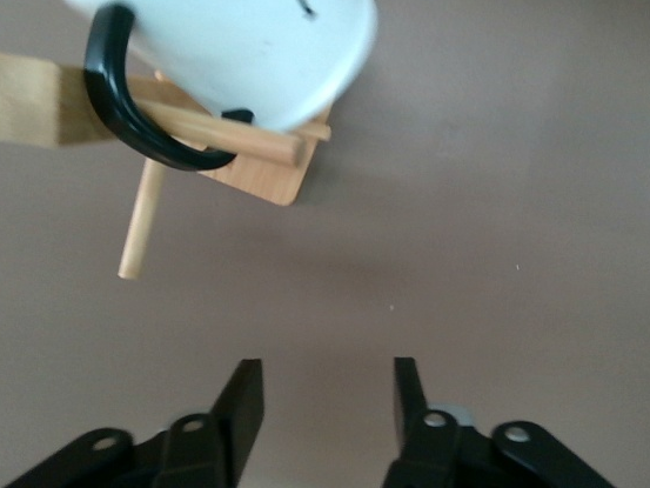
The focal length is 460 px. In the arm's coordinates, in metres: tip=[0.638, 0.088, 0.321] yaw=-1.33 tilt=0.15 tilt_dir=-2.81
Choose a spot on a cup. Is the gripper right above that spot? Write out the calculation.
Cup: at (253, 17)
Where the gripper would land: (342, 198)
Error right in the picture ≈ -0.019 m
Error up in the picture ≈ 0.126 m
Picture right, in the arm's axes = (cos(yaw), sin(yaw)) = (cos(-1.33), sin(-1.33)) = (0.238, -0.971)
Picture up, in the arm's axes = (-sin(yaw), cos(yaw)) = (0.971, 0.238)
Move = error right × picture right + error up × picture up = -0.019 × (0.238, -0.971) + 0.126 × (0.971, 0.238) = (0.118, 0.048) m
Goal = tip + move = (0.638, 0.088) + (0.118, 0.048) = (0.756, 0.136) m
Distance to move = √(0.118² + 0.048²) = 0.127 m
Lined up (within 0.02 m)? 0.127 ≥ 0.02, so no
